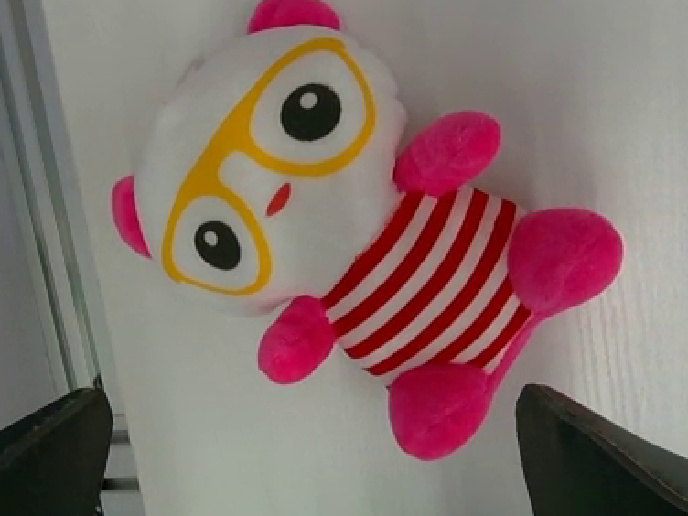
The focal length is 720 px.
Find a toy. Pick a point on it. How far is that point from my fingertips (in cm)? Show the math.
Where the fingertips would meet: at (310, 406), depth ≈ 14.9 cm
Toy: at (273, 194), depth ≈ 25.7 cm
Forward = object depth - fingertip depth = 25.7 - 14.9 = 10.8 cm
Right of the fingertips ≈ -1.3 cm
Down from the fingertips ≈ -6.2 cm
Distance = sqrt(forward^2 + right^2 + down^2) = sqrt(10.8^2 + (-1.3)^2 + (-6.2)^2) = 12.5 cm
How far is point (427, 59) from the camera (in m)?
0.310
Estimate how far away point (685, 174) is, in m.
0.291
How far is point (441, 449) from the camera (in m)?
0.268
